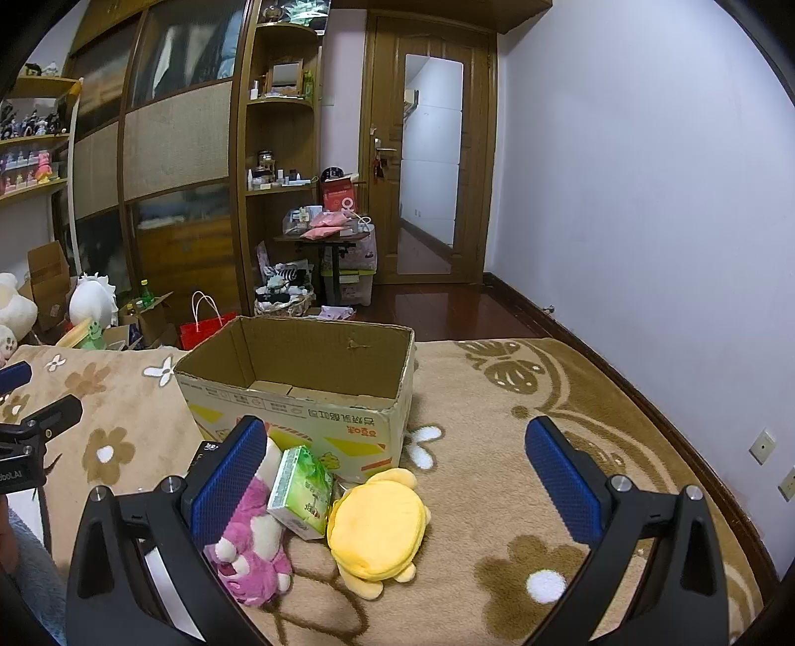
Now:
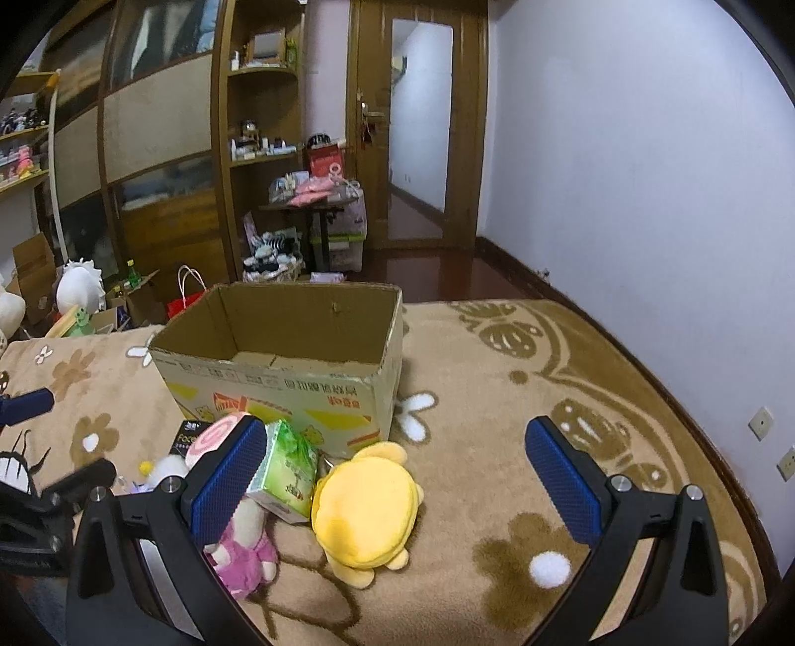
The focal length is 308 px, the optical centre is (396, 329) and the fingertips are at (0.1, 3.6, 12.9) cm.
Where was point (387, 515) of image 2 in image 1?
[397, 532]
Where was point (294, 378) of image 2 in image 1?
[318, 409]
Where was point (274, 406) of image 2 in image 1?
[296, 432]
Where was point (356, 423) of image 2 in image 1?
[371, 451]
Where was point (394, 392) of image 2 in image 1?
[405, 424]
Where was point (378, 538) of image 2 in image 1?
[389, 552]
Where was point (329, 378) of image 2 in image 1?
[349, 409]
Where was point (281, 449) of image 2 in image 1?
[301, 472]
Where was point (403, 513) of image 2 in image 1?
[412, 530]
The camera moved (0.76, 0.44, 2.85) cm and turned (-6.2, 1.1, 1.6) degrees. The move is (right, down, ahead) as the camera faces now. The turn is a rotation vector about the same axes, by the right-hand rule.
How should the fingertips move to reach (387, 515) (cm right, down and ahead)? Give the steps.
In image 1: (397, 532)
Lens distortion: too large to triangulate
Depth ≈ 17.9 cm
Right of the camera ≈ -0.6 cm
Down from the camera ≈ 12.5 cm
Offset = (right, down, depth) - fingertips = (-0.6, 12.5, 17.9) - (0.1, 3.6, 12.9) = (-0.7, 8.9, 5.0) cm
If I closed now, would that point be between the fingertips? no
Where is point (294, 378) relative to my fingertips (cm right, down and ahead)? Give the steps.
In image 1: (318, 409)
Lens distortion: small
Without the rotation = (318, 409) rotated by (6.2, -1.1, -1.6) degrees = (315, 377)
Parallax in x = 315 - 294 = 21 px
Pixels from centre = 315 - 396 = -81 px
Depth = (focal length × move right - pixels from centre × move ahead) / parallax = (308 × 0.76 - (-81) × 2.85) / 21 = (234.08 - (-230.85)) / 21 = 464.93 / 21 = 22.1 cm
Right of the camera ≈ -7.7 cm
Down from the camera ≈ 3.7 cm
Offset = (right, down, depth) - fingertips = (-7.7, 3.7, 22.1) - (0.1, 3.6, 12.9) = (-7.8, 0.1, 9.2) cm
If I closed now, would that point be between the fingertips? no
